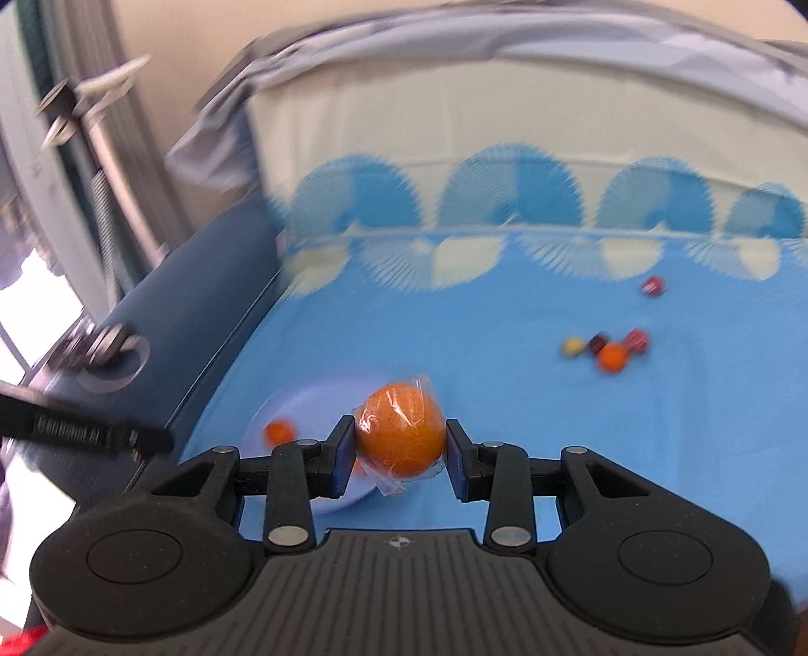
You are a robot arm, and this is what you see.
The breadth of the plastic-wrapped orange at (399,422) is about 32mm.
The camera sees the plastic-wrapped orange at (399,422) at a depth of 125mm.
